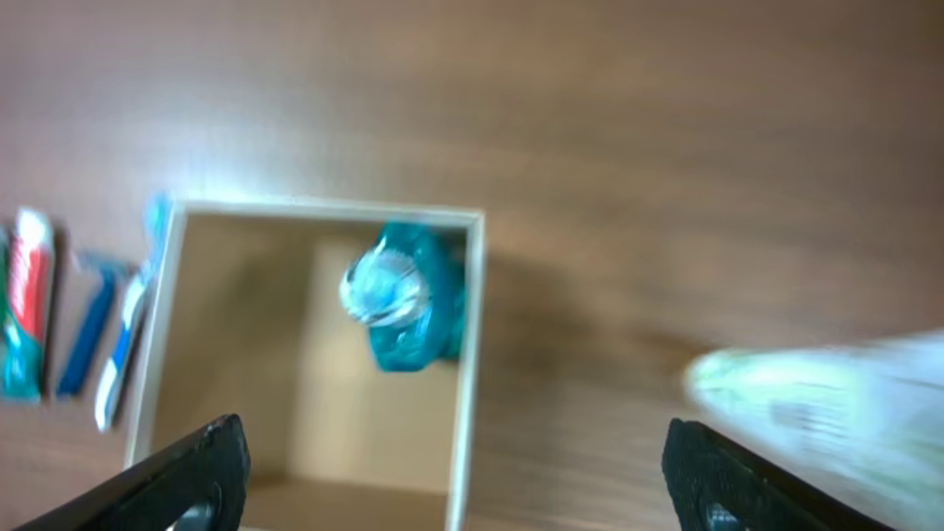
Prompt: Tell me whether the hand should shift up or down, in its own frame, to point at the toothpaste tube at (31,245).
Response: It's down in the gripper's frame.

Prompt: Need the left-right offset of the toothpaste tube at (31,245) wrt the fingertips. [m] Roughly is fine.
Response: It's 0.35 m left.

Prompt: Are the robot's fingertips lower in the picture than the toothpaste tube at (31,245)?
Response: Yes.

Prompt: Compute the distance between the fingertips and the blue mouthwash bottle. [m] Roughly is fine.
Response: It measures 0.09 m.

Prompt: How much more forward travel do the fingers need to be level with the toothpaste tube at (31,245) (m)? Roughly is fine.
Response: About 0.27 m.

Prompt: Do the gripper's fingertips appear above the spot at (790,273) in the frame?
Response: No.

